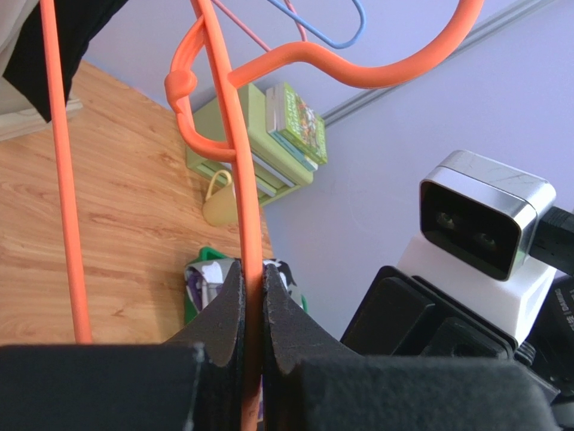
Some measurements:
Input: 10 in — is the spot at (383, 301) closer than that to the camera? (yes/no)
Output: Yes.
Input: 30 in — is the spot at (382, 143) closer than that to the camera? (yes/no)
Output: No.
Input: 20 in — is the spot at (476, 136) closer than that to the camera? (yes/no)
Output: No.
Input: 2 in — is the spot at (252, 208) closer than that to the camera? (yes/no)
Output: No.
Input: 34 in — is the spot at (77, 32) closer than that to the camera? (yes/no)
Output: Yes.
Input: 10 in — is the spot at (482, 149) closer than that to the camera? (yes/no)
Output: No.
